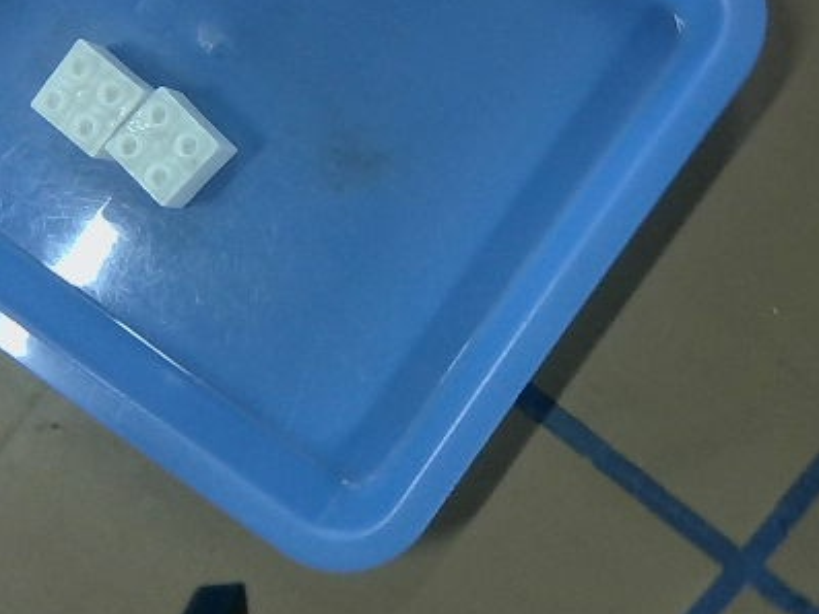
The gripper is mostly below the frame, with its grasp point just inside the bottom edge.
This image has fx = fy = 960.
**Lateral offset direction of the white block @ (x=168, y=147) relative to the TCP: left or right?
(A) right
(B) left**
B

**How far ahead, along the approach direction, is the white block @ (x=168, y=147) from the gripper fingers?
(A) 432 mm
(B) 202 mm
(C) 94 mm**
B

